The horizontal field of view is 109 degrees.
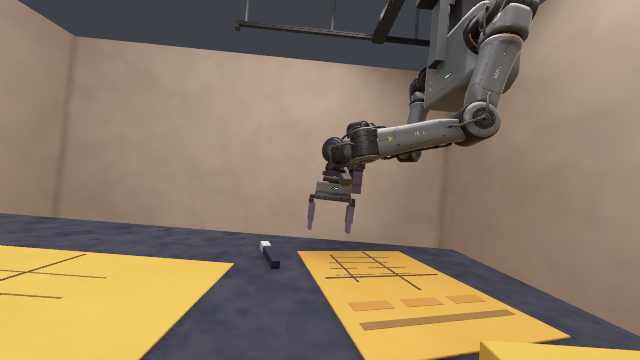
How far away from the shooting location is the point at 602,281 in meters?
1.12

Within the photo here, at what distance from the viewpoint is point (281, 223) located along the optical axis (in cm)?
249.4

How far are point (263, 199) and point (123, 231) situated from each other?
73.00 inches

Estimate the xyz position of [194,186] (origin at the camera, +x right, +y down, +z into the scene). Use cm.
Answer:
(-134.2, 7.0, 247.4)

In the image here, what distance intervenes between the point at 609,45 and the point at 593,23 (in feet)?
0.60

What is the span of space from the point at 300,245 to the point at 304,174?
187.5cm

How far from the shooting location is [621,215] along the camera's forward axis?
3.517ft

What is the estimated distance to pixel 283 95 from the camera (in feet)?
8.27

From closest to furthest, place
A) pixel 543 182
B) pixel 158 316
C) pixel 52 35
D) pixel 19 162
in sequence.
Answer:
pixel 158 316 → pixel 543 182 → pixel 19 162 → pixel 52 35

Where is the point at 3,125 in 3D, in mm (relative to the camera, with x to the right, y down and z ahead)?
(-2690, -463, 1966)

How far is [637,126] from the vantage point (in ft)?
3.43

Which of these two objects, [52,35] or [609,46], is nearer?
[609,46]

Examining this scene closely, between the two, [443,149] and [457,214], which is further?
[443,149]

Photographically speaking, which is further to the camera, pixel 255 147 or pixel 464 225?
pixel 255 147

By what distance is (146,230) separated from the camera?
67.4 cm

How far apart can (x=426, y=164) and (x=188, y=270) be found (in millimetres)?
2587

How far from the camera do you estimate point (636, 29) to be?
3.532ft

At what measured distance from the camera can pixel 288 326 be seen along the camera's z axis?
0.28 m

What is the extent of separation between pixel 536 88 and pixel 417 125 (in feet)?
5.32

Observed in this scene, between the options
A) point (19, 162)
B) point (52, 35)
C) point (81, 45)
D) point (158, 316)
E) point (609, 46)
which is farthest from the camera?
point (81, 45)

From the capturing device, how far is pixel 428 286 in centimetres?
43.3

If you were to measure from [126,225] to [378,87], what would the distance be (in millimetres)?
2508

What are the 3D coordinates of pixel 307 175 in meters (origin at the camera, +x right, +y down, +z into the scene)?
(-0.136, -0.049, 2.513)
